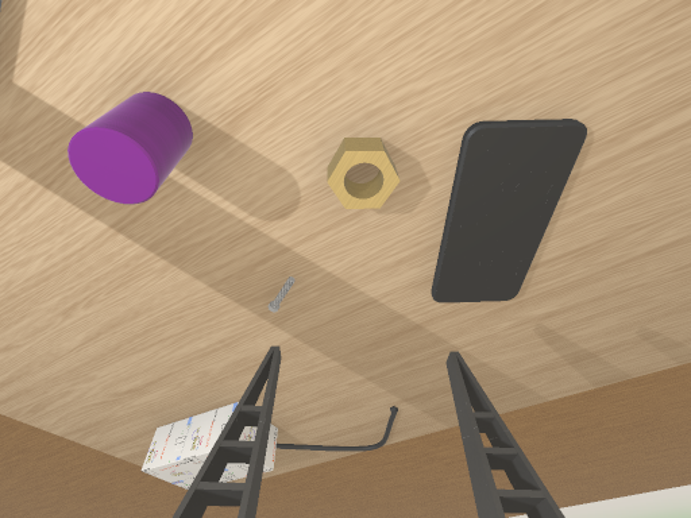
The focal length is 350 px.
> I need to know if the cylinder seen at (x=131, y=147) is closer than 0.3 m to the camera.
Yep.
> Next, the distance between the box seen at (x=193, y=445) and the bolt seen at (x=281, y=294).
0.244 m.
> What's the range from the camera to the box seen at (x=193, y=445)?
0.400 m.
